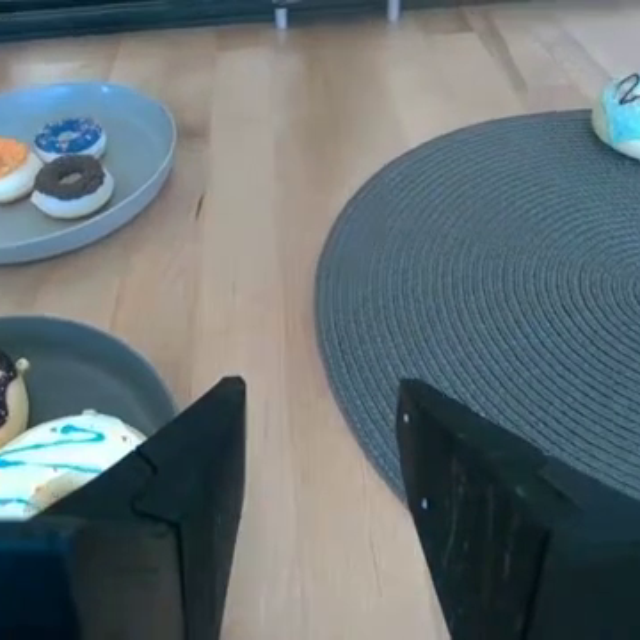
Tool tip up/down in camera frame to the grey plate at <130, 123>	Up.
the grey plate at <130, 123> left/right from fingers	12 centimetres to the left.
the grey plate at <130, 123> forward separation from the gripper tips along the approach axis	36 centimetres.
